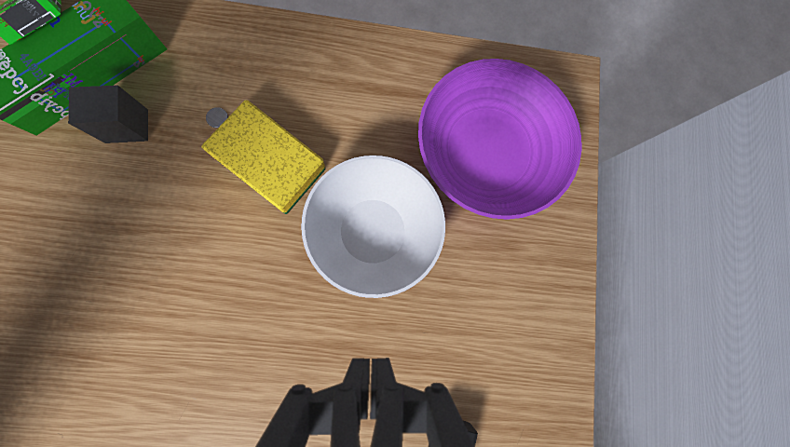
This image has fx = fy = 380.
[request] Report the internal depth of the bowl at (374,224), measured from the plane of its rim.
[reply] 3.9cm
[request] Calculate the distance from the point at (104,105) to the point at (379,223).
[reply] 23.3cm
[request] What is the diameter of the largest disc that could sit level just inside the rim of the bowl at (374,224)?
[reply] 10.7cm
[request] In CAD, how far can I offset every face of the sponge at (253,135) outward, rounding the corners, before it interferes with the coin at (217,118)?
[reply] 1.0cm
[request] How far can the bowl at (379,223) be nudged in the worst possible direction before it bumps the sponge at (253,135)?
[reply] 1.8cm
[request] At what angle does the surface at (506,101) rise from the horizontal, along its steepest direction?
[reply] 35 deg
